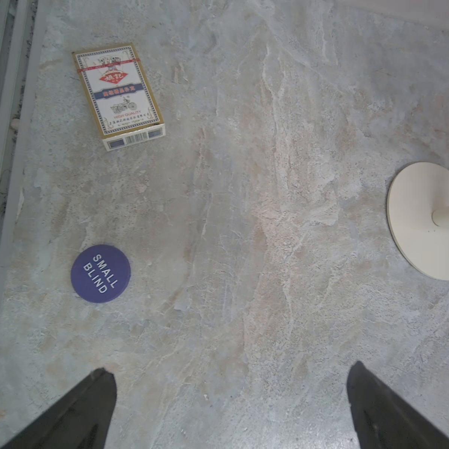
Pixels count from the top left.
1. How far is the purple disc at (101, 267) displaced sideways from the gripper fingers?
left: 11.3 cm
2. How much further along its pointing direction must the tool tip go to reach the level of the purple disc at (101, 267)?
12.0 cm
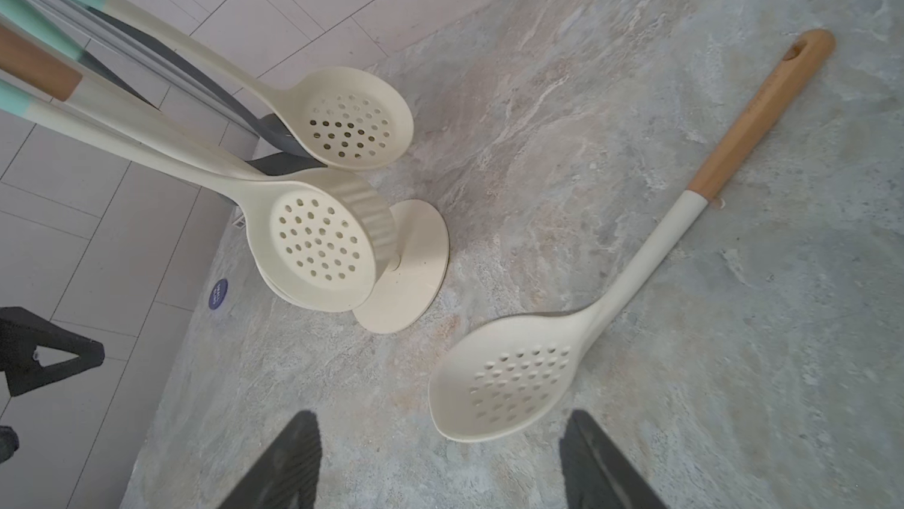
3. How far is the wood-handled slotted utensil at (502, 378) displaced sideways from the gripper fingers?
right: 4.6 cm
4. How much further along its pointing direction must the tool tip go to reach the level of the wooden handle at (811, 50)?
21.2 cm
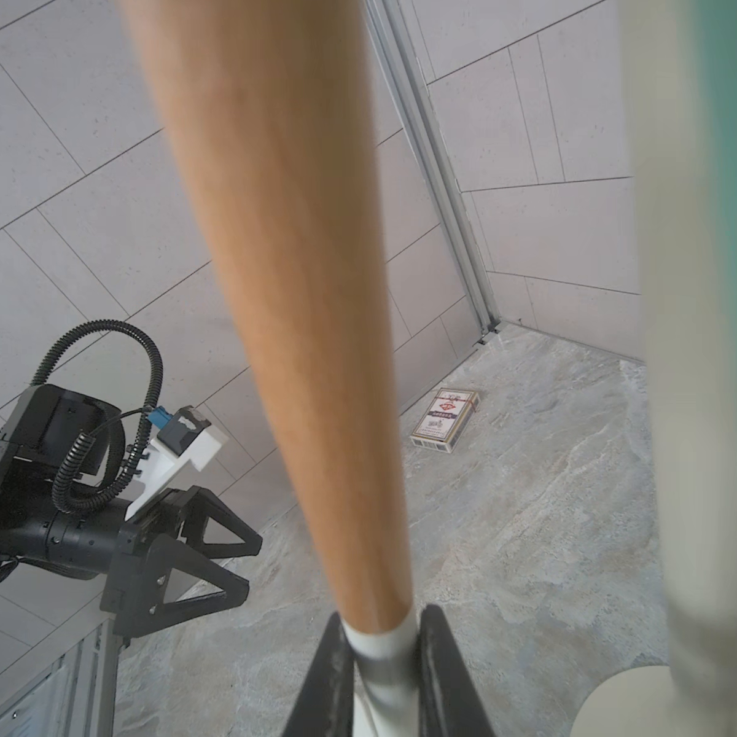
5. How far is the wooden handle at (255, 67) displaced sideways from the gripper fingers?
left: 1.1 cm
